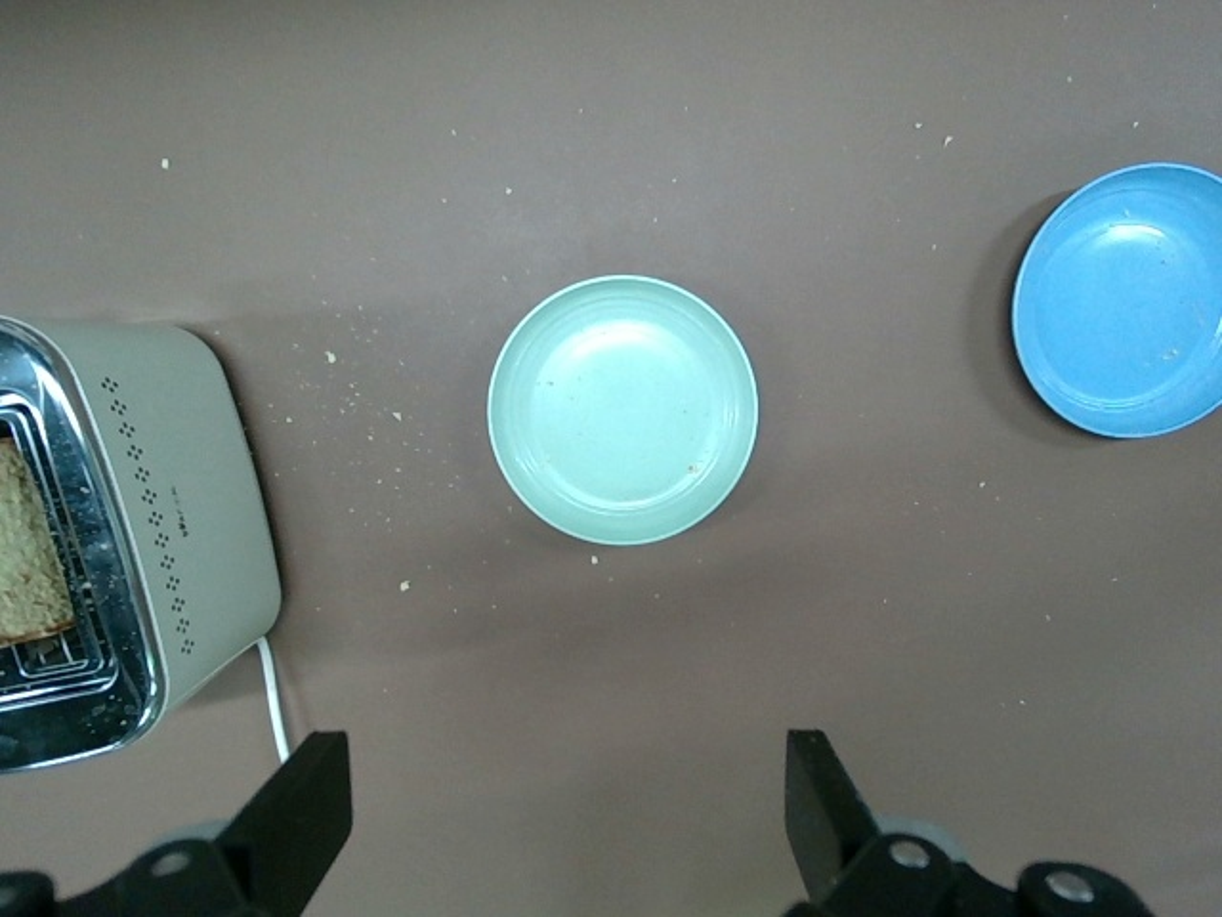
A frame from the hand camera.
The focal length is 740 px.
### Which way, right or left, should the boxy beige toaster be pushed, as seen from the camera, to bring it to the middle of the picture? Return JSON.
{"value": "right"}

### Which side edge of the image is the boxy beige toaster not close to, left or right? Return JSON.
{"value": "right"}

